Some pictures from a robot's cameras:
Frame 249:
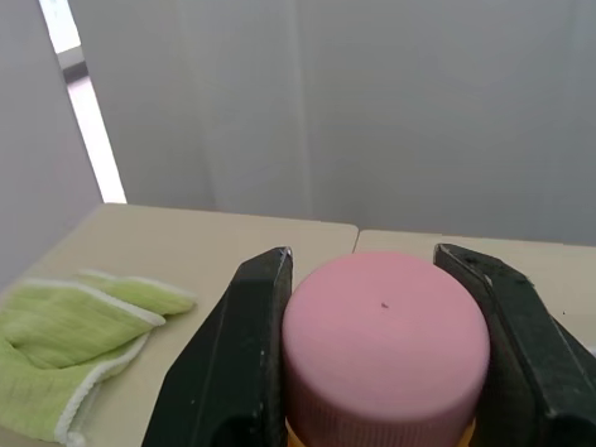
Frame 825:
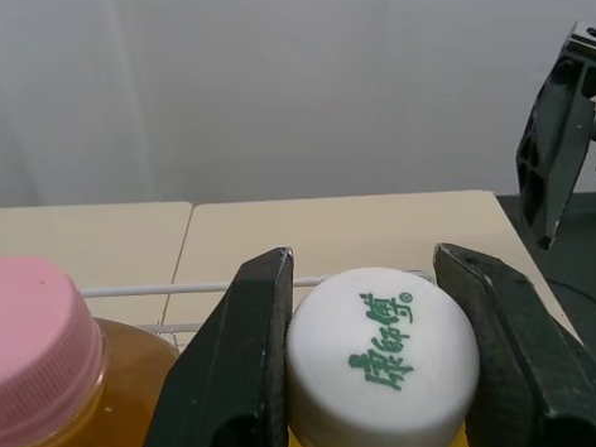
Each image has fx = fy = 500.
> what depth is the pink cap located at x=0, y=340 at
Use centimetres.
Around 7.9 centimeters.
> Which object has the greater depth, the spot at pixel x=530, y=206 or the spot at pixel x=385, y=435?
I think the spot at pixel x=530, y=206.
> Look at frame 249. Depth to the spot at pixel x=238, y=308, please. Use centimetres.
Around 7.3 centimeters.
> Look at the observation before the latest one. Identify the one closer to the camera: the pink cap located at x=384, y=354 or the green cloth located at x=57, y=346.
The pink cap sits closer.
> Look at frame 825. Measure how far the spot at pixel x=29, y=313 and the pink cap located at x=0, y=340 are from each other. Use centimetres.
It's about 0.6 centimeters.
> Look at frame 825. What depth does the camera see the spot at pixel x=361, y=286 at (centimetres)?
8.2 centimeters.
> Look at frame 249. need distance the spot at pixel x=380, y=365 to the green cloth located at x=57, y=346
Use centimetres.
About 42.9 centimeters apart.
